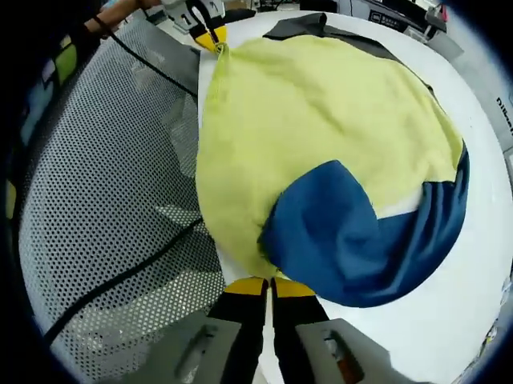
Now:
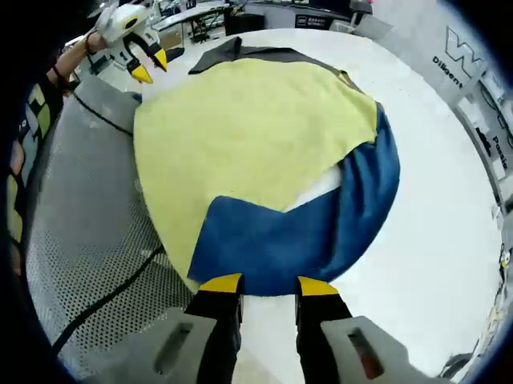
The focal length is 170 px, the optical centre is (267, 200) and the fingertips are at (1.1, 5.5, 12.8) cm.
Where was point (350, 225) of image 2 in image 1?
[413, 255]
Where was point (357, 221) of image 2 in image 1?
[419, 254]
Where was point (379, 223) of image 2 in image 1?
[435, 264]
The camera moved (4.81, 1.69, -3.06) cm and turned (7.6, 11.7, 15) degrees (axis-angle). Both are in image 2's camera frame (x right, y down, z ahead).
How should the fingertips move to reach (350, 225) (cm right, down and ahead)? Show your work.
Match in image 1: (413, 255)
Lens distortion: too large to triangulate
Depth ≈ 15.4 cm
Right of the camera ≈ 8.4 cm
Down from the camera ≈ 2.5 cm
From the fingertips = (right, down, depth) - fingertips = (8.4, 2.5, 15.4) - (1.1, 5.5, 12.8) = (7.3, -3.0, 2.6) cm
Would the fingertips close on that exact spot? no
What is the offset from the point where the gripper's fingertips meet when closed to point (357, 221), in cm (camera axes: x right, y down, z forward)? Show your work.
Match in image 1: (419, 254)
Lens distortion: too large to triangulate
Depth ≈ 15.8 cm
Right of the camera ≈ 9.5 cm
Down from the camera ≈ 2.2 cm
From the fingertips = (right, down, depth) - fingertips = (9.5, 2.2, 15.8) - (1.1, 5.5, 12.8) = (8.4, -3.3, 3.0) cm
Would the fingertips close on that exact spot? no
